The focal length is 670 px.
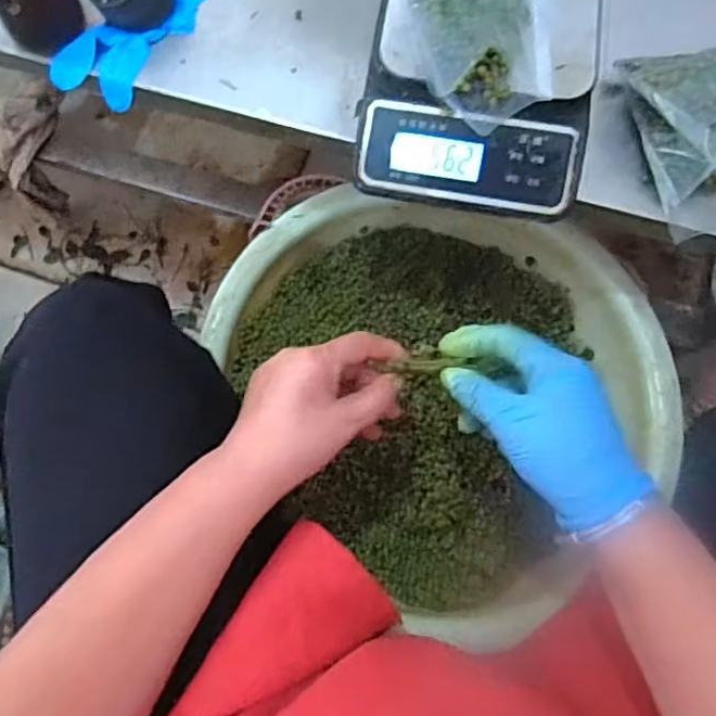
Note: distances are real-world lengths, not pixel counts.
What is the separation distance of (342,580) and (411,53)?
346mm

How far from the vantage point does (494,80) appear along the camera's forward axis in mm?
432

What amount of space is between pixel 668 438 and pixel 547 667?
0.207 meters

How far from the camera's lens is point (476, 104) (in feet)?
1.435

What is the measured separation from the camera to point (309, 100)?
488 mm

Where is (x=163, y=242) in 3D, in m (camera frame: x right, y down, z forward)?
(-0.277, -0.164, 0.911)

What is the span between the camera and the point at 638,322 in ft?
1.921

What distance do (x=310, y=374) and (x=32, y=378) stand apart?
0.176 metres

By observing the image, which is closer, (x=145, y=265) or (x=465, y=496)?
(x=465, y=496)

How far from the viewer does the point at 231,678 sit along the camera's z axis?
39.1cm

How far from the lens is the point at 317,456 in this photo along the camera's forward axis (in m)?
0.407

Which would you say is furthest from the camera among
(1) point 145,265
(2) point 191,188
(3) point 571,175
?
(1) point 145,265

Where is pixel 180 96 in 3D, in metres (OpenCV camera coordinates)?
(-0.137, -0.202, 0.485)

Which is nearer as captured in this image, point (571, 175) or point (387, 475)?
point (571, 175)

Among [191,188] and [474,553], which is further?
[191,188]

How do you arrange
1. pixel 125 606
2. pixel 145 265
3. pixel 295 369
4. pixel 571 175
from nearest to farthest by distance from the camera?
1. pixel 125 606
2. pixel 295 369
3. pixel 571 175
4. pixel 145 265

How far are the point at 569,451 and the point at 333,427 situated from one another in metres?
0.130

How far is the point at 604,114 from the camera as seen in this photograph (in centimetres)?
51.3

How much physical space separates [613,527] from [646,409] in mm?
241

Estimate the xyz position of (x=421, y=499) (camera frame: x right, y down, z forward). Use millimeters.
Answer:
(48, 113, 574)

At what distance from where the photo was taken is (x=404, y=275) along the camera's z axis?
0.635m

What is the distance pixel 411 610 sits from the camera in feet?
1.827

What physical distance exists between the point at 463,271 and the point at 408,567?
0.273m
